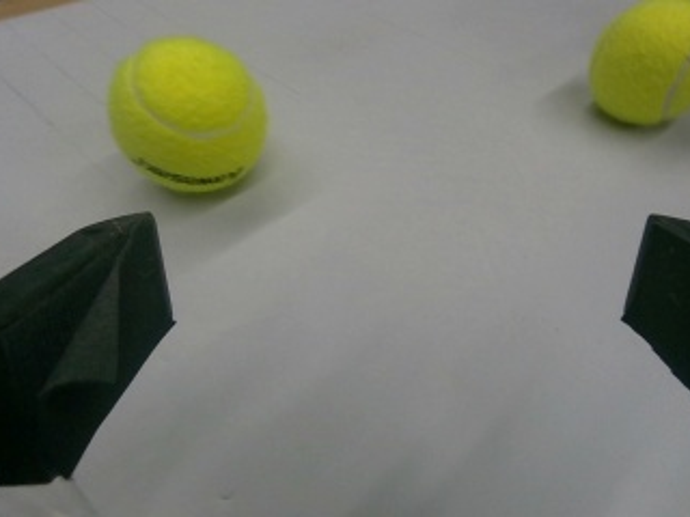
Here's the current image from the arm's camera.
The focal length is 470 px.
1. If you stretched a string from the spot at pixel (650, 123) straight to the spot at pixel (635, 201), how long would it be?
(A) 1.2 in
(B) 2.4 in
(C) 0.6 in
B
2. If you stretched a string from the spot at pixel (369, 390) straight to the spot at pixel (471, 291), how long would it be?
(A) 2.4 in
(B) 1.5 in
A
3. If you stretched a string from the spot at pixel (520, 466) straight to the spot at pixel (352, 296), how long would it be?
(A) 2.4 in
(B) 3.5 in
B
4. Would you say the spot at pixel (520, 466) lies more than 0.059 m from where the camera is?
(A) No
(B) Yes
B
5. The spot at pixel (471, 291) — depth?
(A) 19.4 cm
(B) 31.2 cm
A
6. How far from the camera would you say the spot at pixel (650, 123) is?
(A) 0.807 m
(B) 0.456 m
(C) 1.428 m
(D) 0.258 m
D
